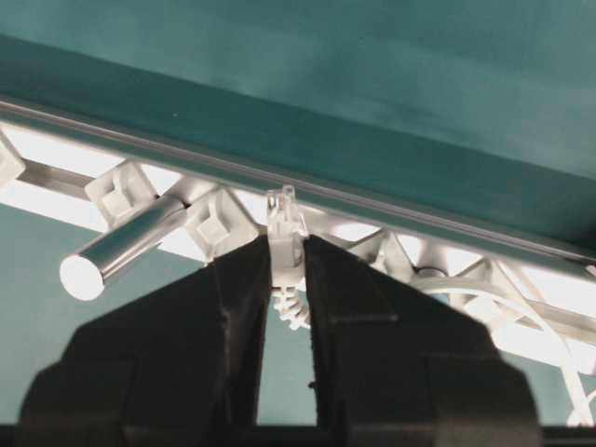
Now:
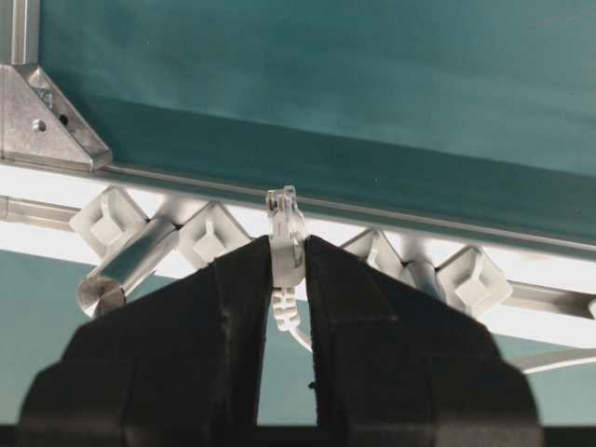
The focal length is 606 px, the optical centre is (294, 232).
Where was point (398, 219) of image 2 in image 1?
[166, 154]
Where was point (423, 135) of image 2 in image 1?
[209, 73]
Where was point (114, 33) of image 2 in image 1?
out of view
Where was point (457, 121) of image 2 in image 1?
[240, 60]
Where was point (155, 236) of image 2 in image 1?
moved
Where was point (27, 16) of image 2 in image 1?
out of view
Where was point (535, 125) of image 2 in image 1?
[314, 69]
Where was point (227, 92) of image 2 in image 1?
[35, 20]
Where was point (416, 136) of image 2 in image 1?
[203, 73]
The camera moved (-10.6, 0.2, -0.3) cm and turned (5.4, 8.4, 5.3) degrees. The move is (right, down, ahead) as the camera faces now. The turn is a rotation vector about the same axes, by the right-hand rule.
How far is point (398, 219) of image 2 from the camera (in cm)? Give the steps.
Same point in image 1: (166, 154)
Lens distortion: small
Without the rotation = (166, 154) rotated by (-5.4, -8.4, -5.3) degrees = (66, 226)
Disparity in x = 66 - 398 = -332 px
Pixels from centre = 66 - 294 = -228 px
Depth = (focal length * move right - pixels from centre * move ahead) / disparity = (606 * (-10.6) - (-228) * (-0.3)) / (-332) = (-6423.6 - 68.4) / (-332) = -6492 / (-332) = 19.6 cm
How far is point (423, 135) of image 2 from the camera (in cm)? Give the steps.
Same point in image 1: (209, 73)
Lens distortion: small
Without the rotation = (209, 73) rotated by (-5.4, -8.4, -5.3) degrees = (106, 141)
Disparity in x = 106 - 423 = -317 px
Pixels from centre = 106 - 294 = -188 px
Depth = (focal length * move right - pixels from centre * move ahead) / disparity = (606 * (-10.6) - (-188) * (-0.3)) / (-317) = (-6423.6 - 56.4) / (-317) = -6480 / (-317) = 20.4 cm
